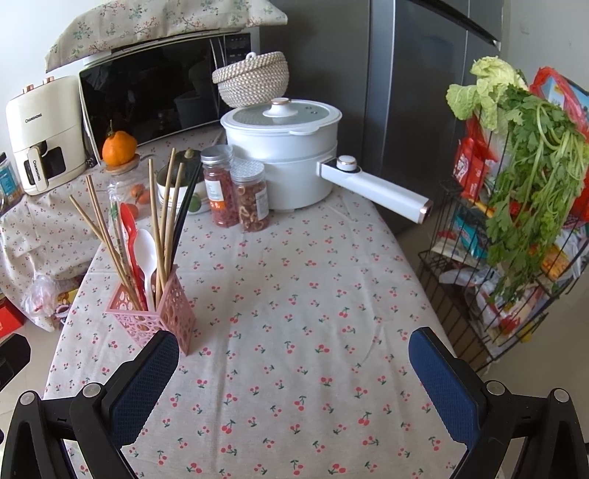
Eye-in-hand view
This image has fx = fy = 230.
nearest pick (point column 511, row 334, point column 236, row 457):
Point column 236, row 457.
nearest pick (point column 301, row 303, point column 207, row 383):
Point column 207, row 383.
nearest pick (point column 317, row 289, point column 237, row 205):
Point column 317, row 289.
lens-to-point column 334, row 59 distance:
61 cm.
